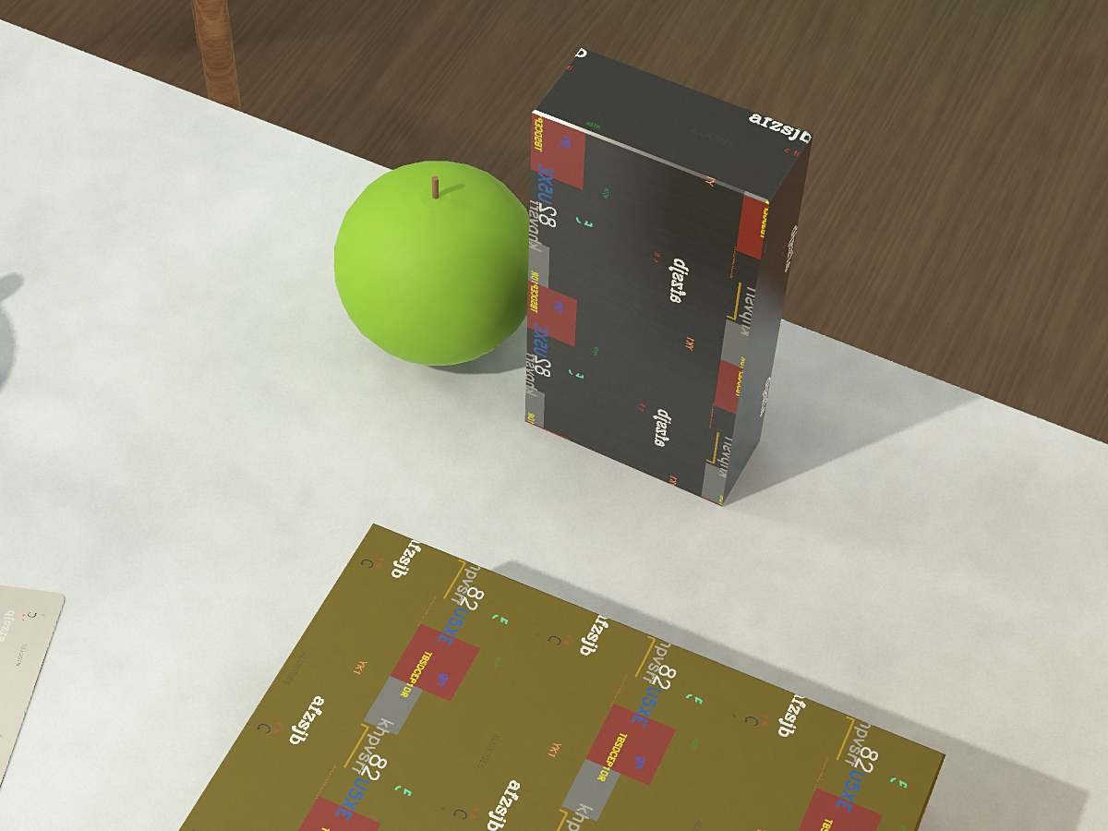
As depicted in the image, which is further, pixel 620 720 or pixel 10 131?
pixel 10 131

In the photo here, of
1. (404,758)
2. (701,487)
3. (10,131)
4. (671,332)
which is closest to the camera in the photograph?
(404,758)

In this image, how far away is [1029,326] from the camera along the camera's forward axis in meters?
2.033

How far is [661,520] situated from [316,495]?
0.134 meters

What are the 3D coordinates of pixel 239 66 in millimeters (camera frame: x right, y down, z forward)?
(-346, -384, 2235)

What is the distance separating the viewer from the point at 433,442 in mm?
803

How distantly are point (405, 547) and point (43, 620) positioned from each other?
149 millimetres

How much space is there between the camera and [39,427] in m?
0.803

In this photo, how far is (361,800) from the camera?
63.9 centimetres

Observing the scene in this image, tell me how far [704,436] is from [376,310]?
0.136 meters

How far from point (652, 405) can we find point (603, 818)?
0.595 ft

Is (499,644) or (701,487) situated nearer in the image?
(499,644)

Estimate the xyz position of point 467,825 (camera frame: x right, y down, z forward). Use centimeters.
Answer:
(-2.7, 12.8, 63.4)

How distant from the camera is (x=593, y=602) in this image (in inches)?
29.90

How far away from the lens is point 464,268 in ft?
2.534

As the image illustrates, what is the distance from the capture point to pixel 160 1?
2.297 m

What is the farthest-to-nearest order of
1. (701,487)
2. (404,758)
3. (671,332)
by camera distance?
(701,487)
(671,332)
(404,758)

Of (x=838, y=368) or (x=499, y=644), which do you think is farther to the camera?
(x=838, y=368)

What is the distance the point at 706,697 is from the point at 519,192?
150.2 centimetres

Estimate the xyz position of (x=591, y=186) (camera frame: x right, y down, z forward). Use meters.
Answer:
(0.013, -0.077, 0.689)

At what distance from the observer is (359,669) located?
66.8cm

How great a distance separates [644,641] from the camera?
0.677 metres

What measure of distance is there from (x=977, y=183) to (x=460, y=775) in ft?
5.325
